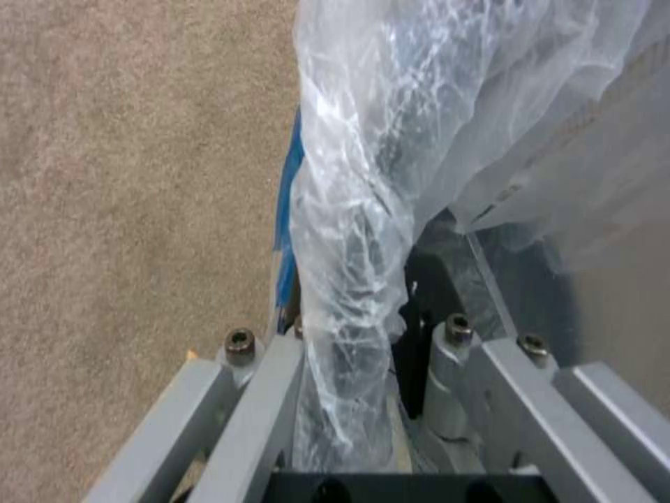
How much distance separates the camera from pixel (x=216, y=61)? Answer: 34.0 cm
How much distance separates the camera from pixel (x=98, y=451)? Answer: 30.9 cm
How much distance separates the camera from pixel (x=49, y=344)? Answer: 31.3 cm
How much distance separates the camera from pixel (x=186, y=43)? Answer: 34.0 cm
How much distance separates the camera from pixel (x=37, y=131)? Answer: 32.6 cm
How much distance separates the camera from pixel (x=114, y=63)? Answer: 33.5 cm
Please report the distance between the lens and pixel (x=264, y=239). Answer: 32.5 cm
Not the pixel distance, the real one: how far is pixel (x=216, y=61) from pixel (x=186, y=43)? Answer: 3.3 cm
